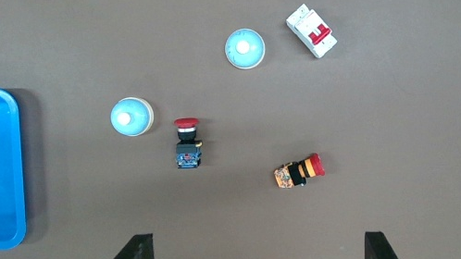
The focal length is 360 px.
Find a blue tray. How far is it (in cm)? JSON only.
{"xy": [4, 167], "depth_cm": 59.7}
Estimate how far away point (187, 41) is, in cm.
58.4
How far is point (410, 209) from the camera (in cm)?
60.7
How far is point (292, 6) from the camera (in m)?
0.580
